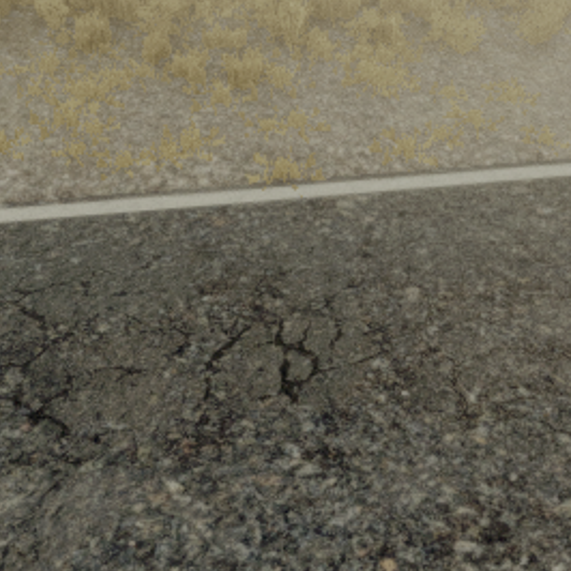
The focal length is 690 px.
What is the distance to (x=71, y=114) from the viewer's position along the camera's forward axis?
6184 millimetres

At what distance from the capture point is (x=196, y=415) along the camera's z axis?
430 centimetres

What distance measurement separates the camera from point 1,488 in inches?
156

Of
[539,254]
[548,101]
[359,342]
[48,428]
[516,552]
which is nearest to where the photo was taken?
[516,552]

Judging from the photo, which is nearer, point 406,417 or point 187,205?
point 406,417

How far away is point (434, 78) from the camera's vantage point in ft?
23.4

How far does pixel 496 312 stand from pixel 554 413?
795mm

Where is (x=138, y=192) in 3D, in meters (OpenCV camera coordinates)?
(-1.24, -0.81, 5.73)

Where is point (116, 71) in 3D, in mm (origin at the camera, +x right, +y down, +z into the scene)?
(-1725, -2201, 6756)

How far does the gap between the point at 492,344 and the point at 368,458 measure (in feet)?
4.04

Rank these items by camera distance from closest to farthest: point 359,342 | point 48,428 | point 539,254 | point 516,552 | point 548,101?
point 516,552
point 48,428
point 359,342
point 539,254
point 548,101

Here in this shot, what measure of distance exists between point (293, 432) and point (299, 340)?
0.67 metres

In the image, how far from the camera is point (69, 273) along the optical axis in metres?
4.97

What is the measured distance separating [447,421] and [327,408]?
0.73m

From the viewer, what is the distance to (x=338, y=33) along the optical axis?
7603mm

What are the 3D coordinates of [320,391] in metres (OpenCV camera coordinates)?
(0.22, 0.63, 4.45)

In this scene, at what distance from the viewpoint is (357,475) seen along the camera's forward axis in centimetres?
412

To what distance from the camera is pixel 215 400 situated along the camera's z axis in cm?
437

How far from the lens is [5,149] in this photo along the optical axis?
6013 mm

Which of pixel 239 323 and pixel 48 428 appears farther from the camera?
pixel 239 323

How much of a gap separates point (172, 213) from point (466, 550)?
3107 millimetres

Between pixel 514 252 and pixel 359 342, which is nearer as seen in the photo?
pixel 359 342

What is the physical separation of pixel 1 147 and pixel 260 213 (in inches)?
96.7
